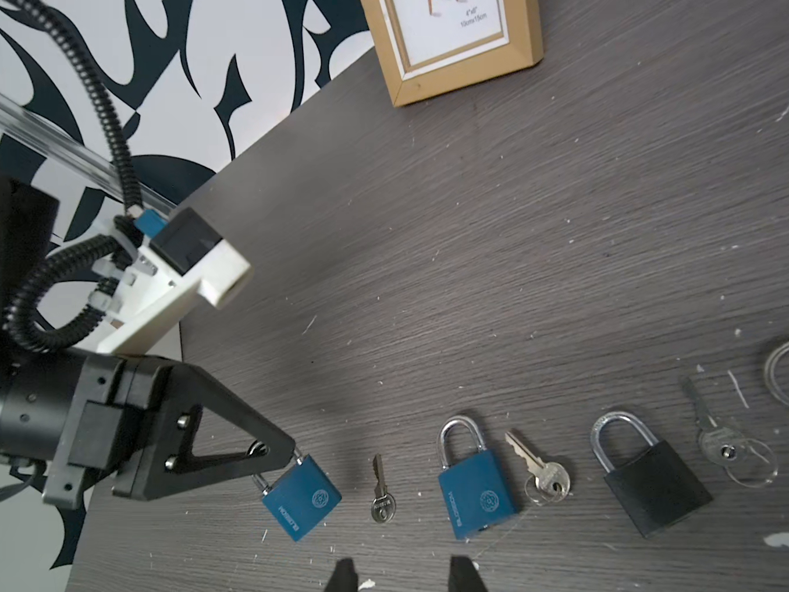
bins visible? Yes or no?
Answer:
No.
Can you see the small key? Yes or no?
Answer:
Yes.
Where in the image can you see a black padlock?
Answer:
<654, 486>
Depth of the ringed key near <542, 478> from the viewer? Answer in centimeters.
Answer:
20.5 cm.
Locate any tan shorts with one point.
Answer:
The camera can't see the tan shorts from here.
